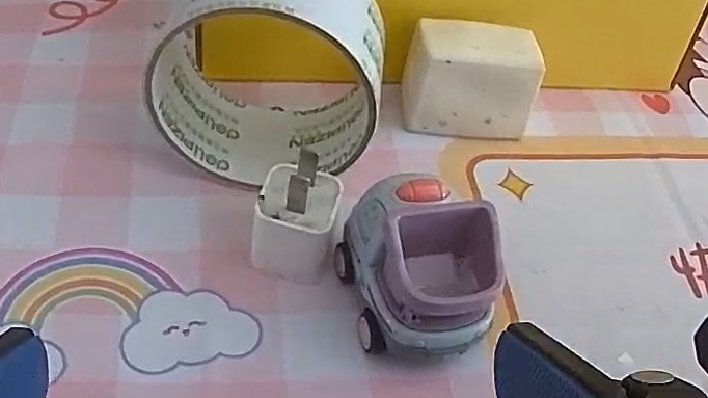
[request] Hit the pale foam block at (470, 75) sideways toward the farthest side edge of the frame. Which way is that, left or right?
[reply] left
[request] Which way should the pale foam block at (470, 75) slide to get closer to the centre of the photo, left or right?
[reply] left
